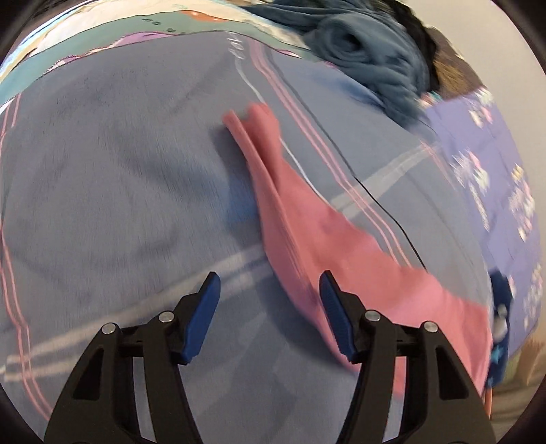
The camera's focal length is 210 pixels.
Question: Do you think the point at (352,287) or the point at (340,306) is closer to the camera?
a: the point at (352,287) b: the point at (340,306)
Answer: b

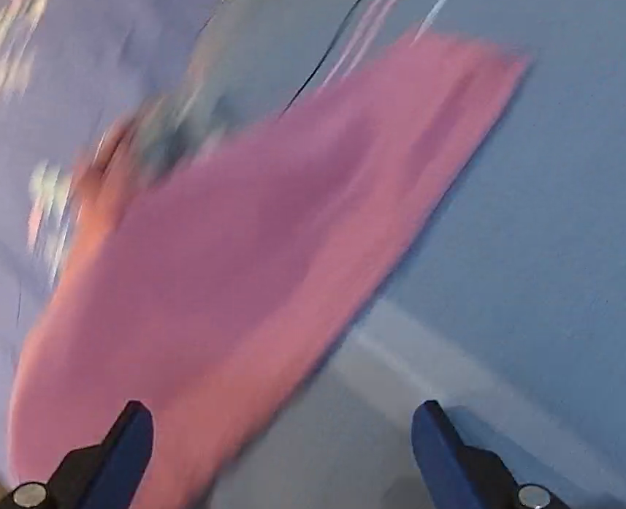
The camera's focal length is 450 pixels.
Question: Do you think the point at (33,492) or the point at (557,327) is closer to the camera?
a: the point at (557,327) b: the point at (33,492)
Answer: b

